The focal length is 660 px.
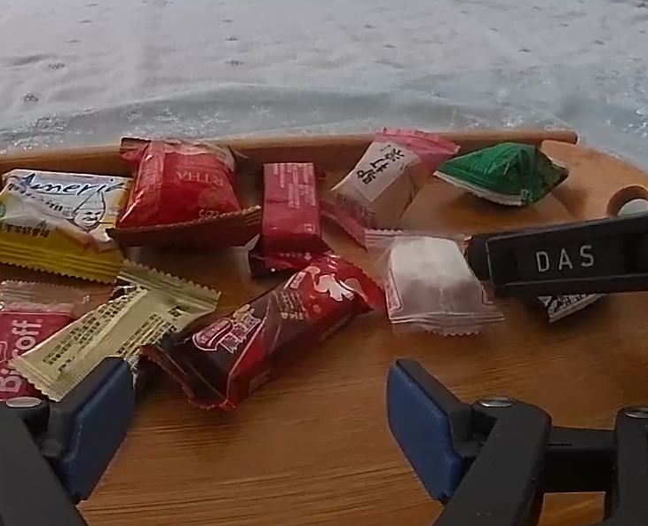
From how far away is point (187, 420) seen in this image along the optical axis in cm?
20.9

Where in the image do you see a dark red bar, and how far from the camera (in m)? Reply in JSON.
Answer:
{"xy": [270, 331], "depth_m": 0.226}

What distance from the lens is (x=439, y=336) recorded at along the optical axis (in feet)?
0.833

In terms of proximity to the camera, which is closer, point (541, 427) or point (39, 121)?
point (541, 427)

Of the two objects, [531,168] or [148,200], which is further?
[531,168]

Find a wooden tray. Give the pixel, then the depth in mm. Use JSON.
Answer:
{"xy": [314, 468], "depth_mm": 200}

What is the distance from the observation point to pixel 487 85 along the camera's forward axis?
47.3cm

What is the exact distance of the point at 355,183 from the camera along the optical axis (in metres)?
0.307

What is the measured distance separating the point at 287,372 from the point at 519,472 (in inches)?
6.13

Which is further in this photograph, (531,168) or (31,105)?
(31,105)

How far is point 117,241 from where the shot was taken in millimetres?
262

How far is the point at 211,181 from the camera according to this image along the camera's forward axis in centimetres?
27.5

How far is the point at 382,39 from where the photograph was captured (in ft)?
2.123

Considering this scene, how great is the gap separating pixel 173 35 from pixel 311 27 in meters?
0.147

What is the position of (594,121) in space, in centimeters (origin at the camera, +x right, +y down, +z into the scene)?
(20.0, -10.0, 45.3)

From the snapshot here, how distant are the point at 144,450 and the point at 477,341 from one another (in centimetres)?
13.0

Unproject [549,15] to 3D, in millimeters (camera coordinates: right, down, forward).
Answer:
(320, -337, 842)

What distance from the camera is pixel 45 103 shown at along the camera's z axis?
43.4 centimetres
